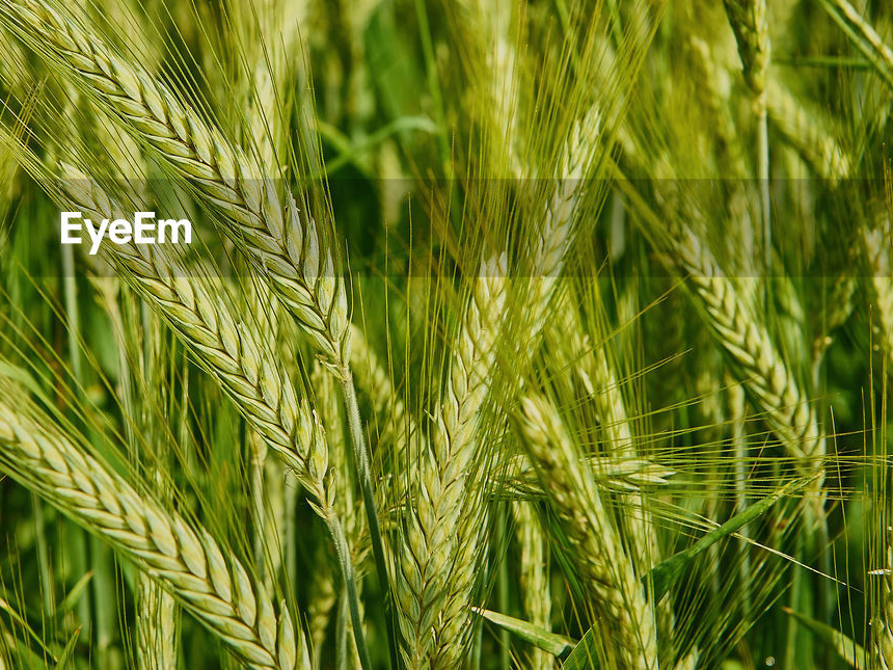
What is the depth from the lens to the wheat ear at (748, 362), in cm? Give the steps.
Edges: (685, 240), (819, 466)
Real size across the view ≈ 5.9 cm
Size in pixels = √((819 - 685)² + (466 - 240)²) = 263 px
Focal length ≈ 3020 px
Distance = focal length × real size / size in pixels = 3020 × 5.9 / 263 = 67.7 cm
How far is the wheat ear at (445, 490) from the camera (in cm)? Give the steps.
Edges: (483, 262), (429, 668)
Real size across the view ≈ 8.3 cm
Size in pixels = √((483 - 429)² + (668 - 262)²) = 410 px
Distance = focal length × real size / size in pixels = 3020 × 8.3 / 410 = 61.1 cm
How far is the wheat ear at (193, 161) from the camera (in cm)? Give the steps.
Edges: (15, 6), (349, 368)
Real size across the view ≈ 9.9 cm
Size in pixels = √((349 - 15)² + (368 - 6)²) = 493 px
Distance = focal length × real size / size in pixels = 3020 × 9.9 / 493 = 60.6 cm
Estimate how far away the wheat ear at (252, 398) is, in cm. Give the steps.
Edges: (64, 173), (368, 655)
Real size across the view ≈ 11.6 cm
Size in pixels = √((368 - 64)² + (655 - 173)²) = 570 px
Distance = focal length × real size / size in pixels = 3020 × 11.6 / 570 = 61.5 cm
